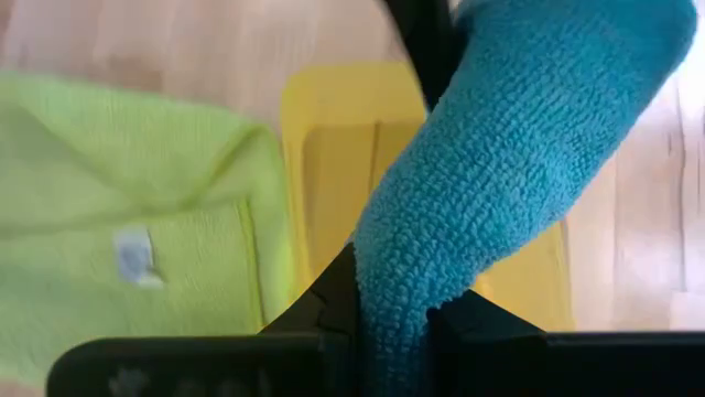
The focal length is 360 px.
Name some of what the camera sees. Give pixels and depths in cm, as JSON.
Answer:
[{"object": "cloth", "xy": [484, 165], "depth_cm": 7.2}]

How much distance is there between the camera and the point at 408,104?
9.27 inches

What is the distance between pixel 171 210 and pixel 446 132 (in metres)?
0.176

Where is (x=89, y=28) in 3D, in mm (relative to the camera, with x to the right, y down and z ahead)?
(-157, -103, 212)

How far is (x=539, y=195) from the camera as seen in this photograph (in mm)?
73

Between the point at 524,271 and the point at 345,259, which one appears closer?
the point at 345,259

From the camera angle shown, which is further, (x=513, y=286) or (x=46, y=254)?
(x=513, y=286)

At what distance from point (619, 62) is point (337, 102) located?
16.8cm

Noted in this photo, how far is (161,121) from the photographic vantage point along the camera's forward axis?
0.658 ft

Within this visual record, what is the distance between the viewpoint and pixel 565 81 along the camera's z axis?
0.076m

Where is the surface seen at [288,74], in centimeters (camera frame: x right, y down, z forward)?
(-4.0, -7.9, 22.7)

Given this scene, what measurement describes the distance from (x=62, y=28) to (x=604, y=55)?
0.894ft

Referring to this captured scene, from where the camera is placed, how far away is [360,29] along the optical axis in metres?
0.236

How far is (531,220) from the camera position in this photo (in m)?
0.074

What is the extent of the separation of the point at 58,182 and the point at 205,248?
0.294 feet

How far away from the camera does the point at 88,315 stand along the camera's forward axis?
0.184 metres

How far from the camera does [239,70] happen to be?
0.223 meters

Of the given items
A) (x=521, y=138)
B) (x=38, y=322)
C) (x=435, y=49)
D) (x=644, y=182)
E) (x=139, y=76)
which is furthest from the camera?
(x=644, y=182)
